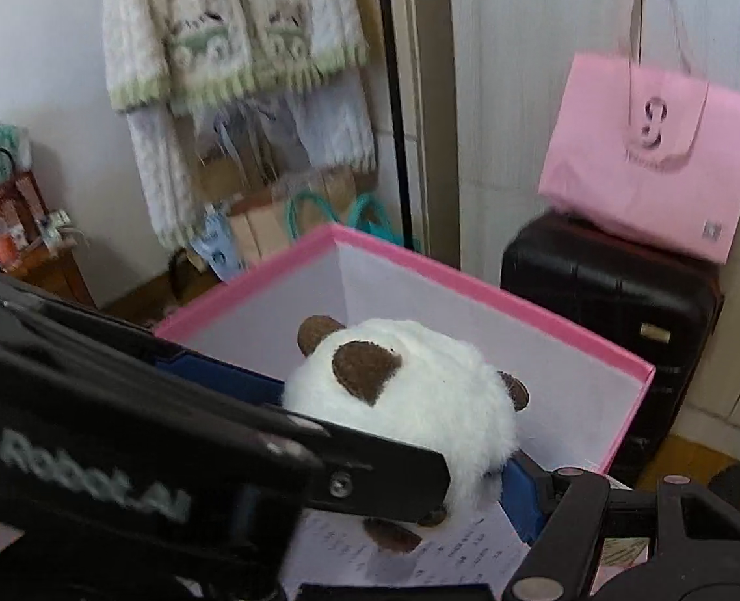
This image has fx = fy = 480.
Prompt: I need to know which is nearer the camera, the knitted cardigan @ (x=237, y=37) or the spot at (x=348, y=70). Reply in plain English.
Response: Should be the knitted cardigan @ (x=237, y=37).

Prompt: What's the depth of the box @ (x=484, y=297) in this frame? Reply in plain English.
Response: It's roughly 231 mm from the lens.

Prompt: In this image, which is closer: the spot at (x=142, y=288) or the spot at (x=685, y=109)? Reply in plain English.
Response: The spot at (x=685, y=109) is closer.

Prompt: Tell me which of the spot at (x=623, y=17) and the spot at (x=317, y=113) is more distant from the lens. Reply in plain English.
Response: My answer is the spot at (x=317, y=113).

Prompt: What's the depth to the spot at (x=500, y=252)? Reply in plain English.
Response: Maybe 1022 mm.

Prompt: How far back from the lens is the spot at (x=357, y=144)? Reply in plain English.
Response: That's 1188 mm.

